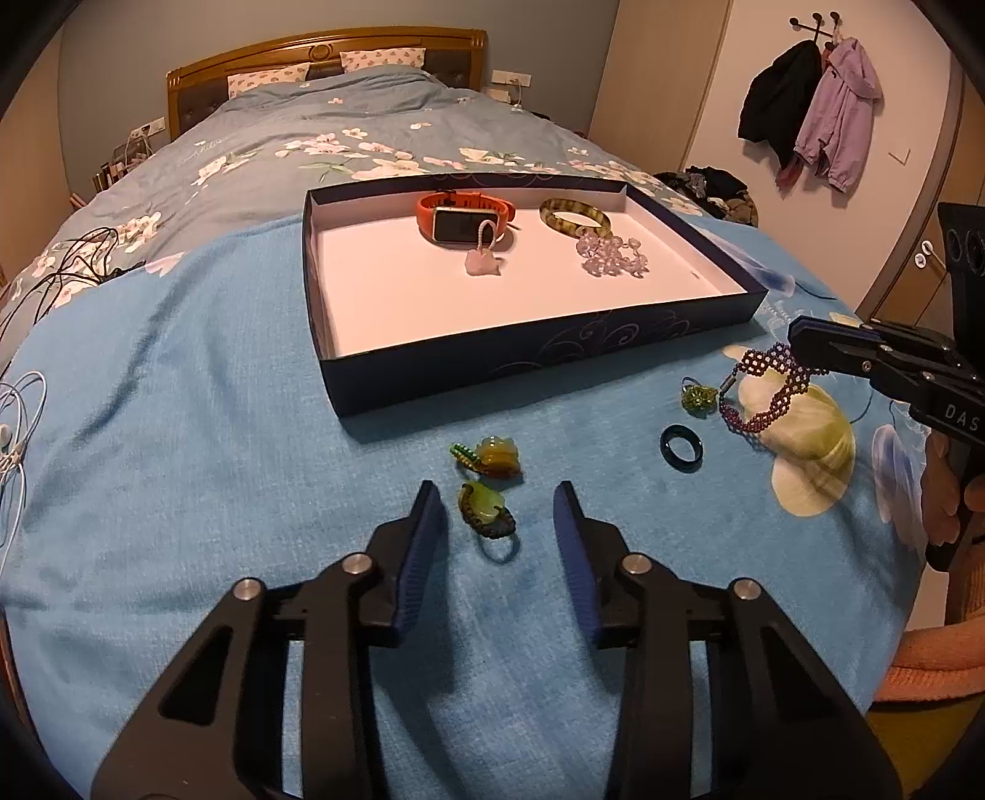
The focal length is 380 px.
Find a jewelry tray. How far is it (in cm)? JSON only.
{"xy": [542, 364], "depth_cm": 17.4}
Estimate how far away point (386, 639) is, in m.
0.064
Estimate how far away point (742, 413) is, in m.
0.182
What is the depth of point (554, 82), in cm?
180.9
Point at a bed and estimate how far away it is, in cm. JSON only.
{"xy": [184, 431], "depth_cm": 12.4}
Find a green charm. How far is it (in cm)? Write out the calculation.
Location: (486, 507)
Opposite edges: (461, 488), (511, 535)
Apparent span = √((511 − 461)² + (535 − 488)²) = 69 px
Physical span ≈ 2.3 cm
Distance from the camera = focal length × physical span / apparent span = 380 × 2.3 / 69 = 12.7 cm
